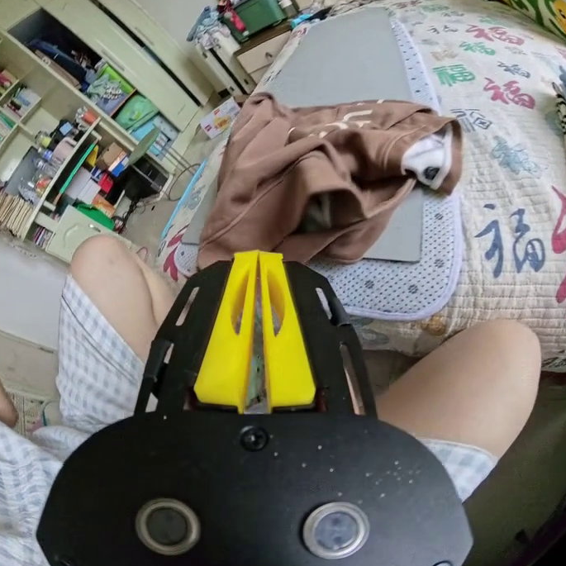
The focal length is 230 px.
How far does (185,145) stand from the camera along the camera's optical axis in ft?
7.391

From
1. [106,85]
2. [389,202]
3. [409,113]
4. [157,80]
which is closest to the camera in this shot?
[389,202]

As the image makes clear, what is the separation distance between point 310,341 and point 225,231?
0.254 meters

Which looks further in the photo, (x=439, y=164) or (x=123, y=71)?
(x=123, y=71)

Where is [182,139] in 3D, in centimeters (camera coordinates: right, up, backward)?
(-115.4, 166.0, -219.9)

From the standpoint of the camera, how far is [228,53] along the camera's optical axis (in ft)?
4.671

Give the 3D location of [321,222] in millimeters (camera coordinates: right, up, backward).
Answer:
(48, 74, -282)

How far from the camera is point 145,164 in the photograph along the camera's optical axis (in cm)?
184.6

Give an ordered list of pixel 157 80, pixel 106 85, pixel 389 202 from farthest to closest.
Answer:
pixel 157 80 → pixel 106 85 → pixel 389 202

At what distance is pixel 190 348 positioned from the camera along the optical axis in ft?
0.232

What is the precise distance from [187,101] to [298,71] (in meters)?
2.309

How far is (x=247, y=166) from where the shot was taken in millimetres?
250

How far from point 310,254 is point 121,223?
9.218 feet

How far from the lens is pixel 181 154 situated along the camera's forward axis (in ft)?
7.324

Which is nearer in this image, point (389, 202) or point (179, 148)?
point (389, 202)

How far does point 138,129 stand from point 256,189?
8.396 ft

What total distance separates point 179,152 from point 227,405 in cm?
288.2

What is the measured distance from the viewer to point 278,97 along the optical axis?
621 millimetres

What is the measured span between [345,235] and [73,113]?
2.847 m

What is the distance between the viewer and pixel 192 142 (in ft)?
7.429

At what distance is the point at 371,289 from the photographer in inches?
11.79

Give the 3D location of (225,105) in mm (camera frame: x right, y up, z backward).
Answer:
(-520, 1682, -1754)
